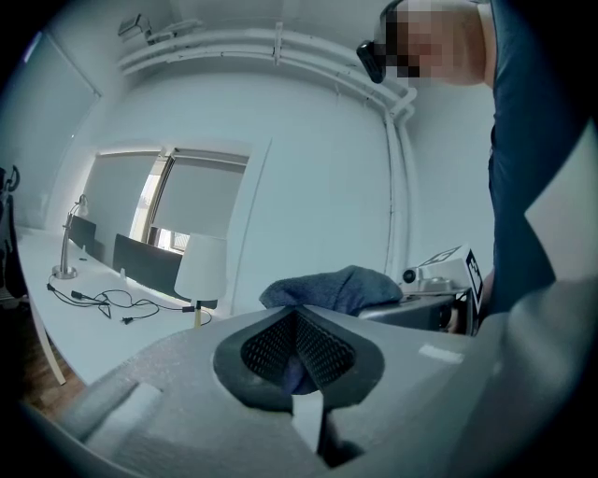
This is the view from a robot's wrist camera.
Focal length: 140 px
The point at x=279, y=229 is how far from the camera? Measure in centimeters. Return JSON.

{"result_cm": 81.0}

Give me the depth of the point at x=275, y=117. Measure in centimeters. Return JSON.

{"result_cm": 87.3}

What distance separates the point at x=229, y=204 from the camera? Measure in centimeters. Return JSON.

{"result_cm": 93.2}

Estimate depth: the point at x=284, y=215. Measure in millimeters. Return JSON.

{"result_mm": 823}

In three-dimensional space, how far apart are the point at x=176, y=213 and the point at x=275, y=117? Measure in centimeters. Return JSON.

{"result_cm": 104.4}

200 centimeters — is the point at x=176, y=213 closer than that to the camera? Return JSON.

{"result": true}

